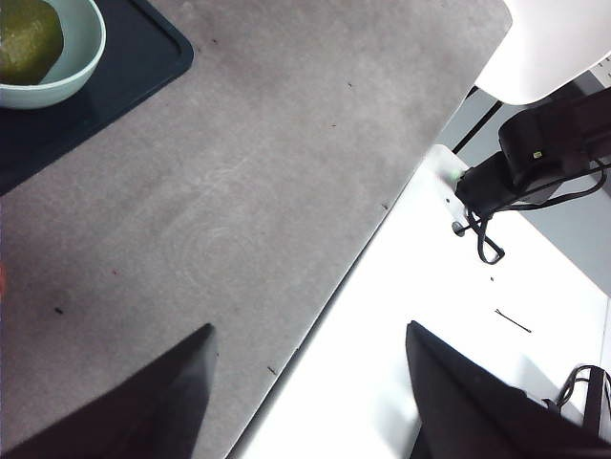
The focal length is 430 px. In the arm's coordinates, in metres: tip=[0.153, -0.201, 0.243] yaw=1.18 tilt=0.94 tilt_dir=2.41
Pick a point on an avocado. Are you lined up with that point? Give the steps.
Avocado: at (31, 26)
Where the gripper would land if lowered straight down: (180, 417)
Gap right in the image ≈ -0.148 m
Gap up in the image ≈ 0.239 m
Image right, in the arm's axes = (cos(yaw), sin(yaw)) = (cos(1.18), sin(1.18)) = (0.381, 0.925)
Image up, in the arm's axes = (-sin(yaw), cos(yaw)) = (-0.925, 0.381)
Move = gap right × image right + gap up × image up = -0.148 × (0.381, 0.925) + 0.239 × (-0.925, 0.381) = (-0.277, -0.046) m
New position = tip + move = (0.153, -0.201) + (-0.277, -0.046) = (-0.124, -0.247) m
Distance to move = √((-0.277)² + (-0.046)²) = 0.281 m
Lined up (within 0.02 m)? 0.281 ≥ 0.02, so no
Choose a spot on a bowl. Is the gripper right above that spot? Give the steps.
Bowl: at (81, 19)
Where the gripper would land if lowered straight down: (180, 417)
Gap right in the image ≈ -0.124 m
Gap up in the image ≈ 0.277 m
Image right, in the arm's axes = (cos(yaw), sin(yaw)) = (cos(1.18), sin(1.18)) = (0.381, 0.925)
Image up, in the arm's axes = (-sin(yaw), cos(yaw)) = (-0.925, 0.381)
Move = gap right × image right + gap up × image up = -0.124 × (0.381, 0.925) + 0.277 × (-0.925, 0.381) = (-0.303, -0.009) m
New position = tip + move = (0.153, -0.201) + (-0.303, -0.009) = (-0.150, -0.210) m
Distance to move = √((-0.303)² + (-0.009)²) = 0.303 m
Lined up (within 0.02 m)? 0.303 ≥ 0.02, so no
